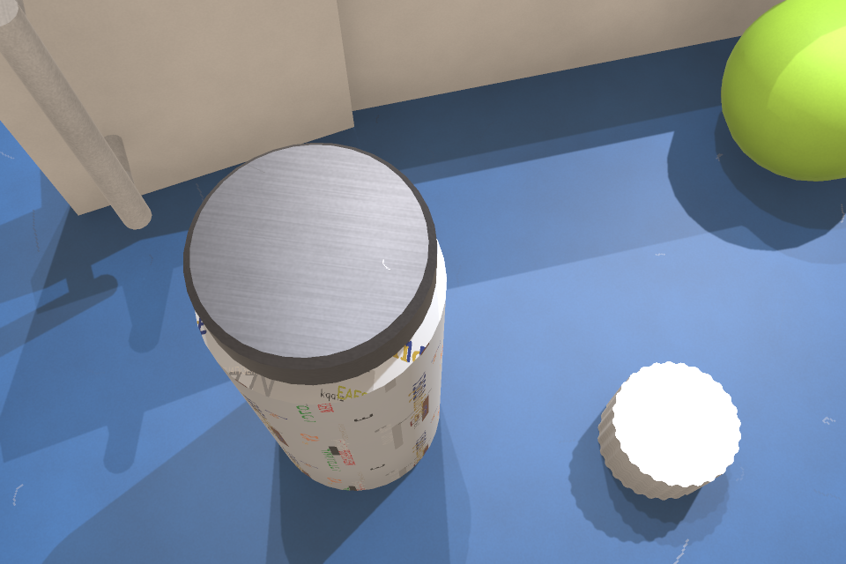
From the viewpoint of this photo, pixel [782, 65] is 29.7 cm away.
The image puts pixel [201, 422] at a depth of 30.2 cm.
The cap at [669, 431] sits 27.3 cm from the camera.
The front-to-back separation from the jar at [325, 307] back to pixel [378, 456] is 7.3 cm.
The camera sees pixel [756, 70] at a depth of 30.6 cm.
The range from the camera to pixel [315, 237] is 17.7 cm.
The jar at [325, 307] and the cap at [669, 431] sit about 15.5 cm from each other.
